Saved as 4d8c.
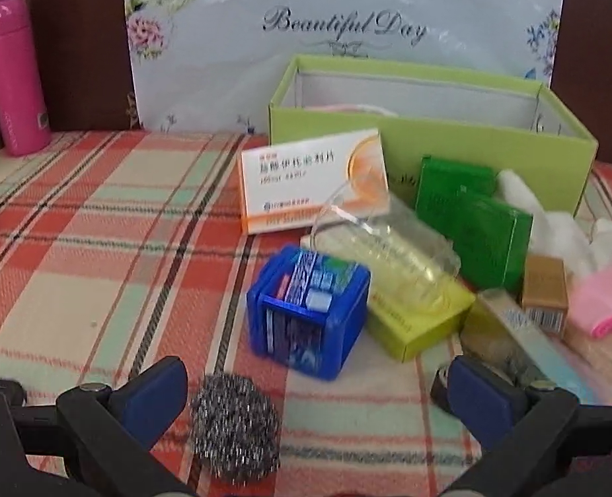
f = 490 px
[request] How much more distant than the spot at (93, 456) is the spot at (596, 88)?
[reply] 41.6 cm.
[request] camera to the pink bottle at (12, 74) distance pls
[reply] 46.0 cm.
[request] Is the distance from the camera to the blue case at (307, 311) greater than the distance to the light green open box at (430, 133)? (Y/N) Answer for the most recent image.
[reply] N.
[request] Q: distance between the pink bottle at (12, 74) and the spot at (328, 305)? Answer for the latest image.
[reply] 46.1 cm.
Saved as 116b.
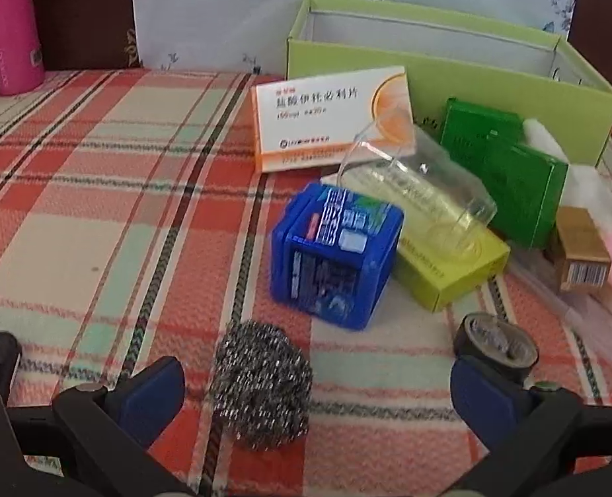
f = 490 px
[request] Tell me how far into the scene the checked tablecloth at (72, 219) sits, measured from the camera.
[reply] 30.9 cm.
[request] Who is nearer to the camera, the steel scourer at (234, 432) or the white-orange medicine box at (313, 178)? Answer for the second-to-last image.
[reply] The steel scourer.
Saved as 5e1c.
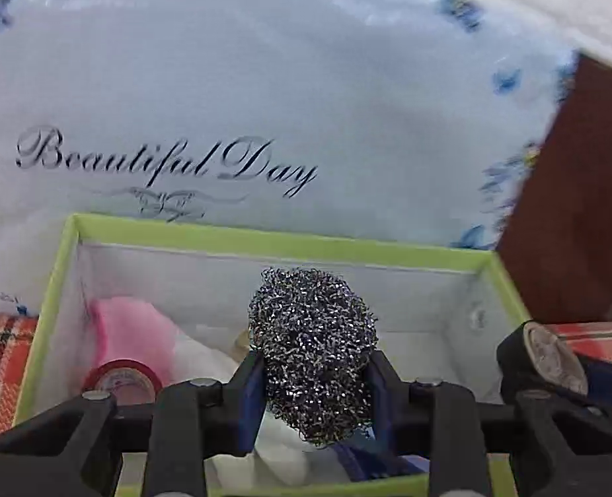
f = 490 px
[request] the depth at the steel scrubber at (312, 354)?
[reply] 14.1 cm.
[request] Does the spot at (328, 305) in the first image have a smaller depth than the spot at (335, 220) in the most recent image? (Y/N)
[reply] Y.
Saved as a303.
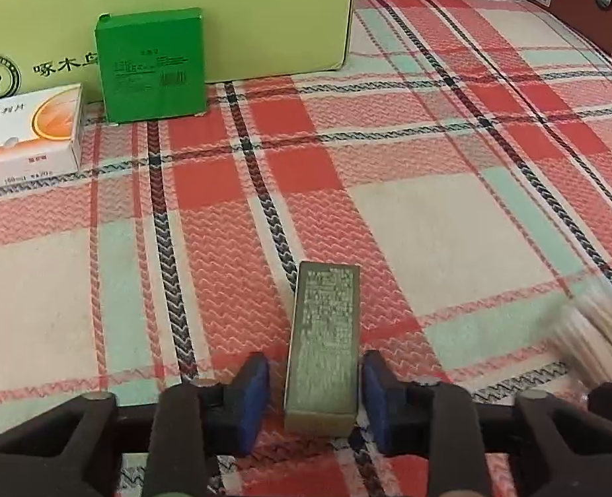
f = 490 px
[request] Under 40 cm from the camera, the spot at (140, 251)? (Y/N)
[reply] Y.
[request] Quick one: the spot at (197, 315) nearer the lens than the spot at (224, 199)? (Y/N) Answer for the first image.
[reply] Y.
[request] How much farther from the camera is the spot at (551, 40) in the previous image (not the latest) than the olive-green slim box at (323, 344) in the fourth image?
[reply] 10.6 cm.
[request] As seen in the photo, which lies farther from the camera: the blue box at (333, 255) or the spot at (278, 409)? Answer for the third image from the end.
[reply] The blue box at (333, 255).
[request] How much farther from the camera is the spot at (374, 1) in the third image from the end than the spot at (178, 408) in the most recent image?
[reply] 35.4 cm.
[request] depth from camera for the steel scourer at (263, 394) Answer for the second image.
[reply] 18.7 cm.
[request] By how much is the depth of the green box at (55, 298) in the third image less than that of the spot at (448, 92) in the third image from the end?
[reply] 12.9 cm.
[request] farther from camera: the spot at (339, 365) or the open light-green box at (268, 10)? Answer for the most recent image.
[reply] The open light-green box at (268, 10).
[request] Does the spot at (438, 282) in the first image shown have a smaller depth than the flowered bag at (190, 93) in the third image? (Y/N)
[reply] N.
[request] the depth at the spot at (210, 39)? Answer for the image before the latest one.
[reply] 22.2 cm.
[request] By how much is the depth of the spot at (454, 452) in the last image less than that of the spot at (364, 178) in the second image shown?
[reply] 25.6 cm.
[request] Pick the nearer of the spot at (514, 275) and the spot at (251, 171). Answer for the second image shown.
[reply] The spot at (514, 275).
